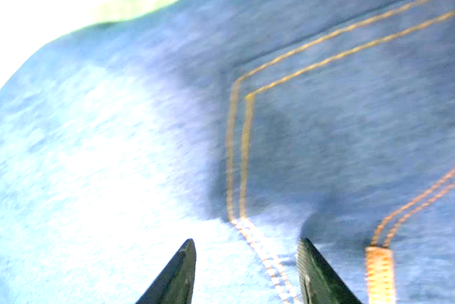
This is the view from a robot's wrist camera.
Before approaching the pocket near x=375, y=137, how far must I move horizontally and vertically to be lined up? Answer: Right 5.2 cm, up 5.6 cm
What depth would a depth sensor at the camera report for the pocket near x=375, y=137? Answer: About 7.3 cm
